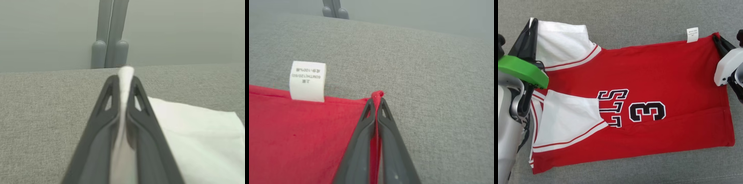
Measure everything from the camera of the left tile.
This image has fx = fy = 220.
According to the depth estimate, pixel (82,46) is 59.1 cm from the camera.
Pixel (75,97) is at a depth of 26.0 cm.
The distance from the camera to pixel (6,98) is 24.4 cm.
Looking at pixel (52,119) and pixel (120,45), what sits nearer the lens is pixel (52,119).
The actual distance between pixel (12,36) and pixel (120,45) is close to 27.9 cm.
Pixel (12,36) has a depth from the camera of 52.2 cm.
